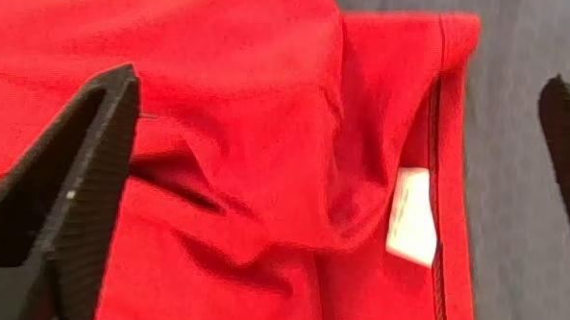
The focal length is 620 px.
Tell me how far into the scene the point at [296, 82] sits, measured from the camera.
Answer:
Approximately 19.8 cm
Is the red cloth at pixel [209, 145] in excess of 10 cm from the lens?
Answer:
Yes
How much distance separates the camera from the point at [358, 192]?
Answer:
Approximately 20.8 cm
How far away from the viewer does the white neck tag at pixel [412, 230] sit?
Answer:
Approximately 20.3 cm
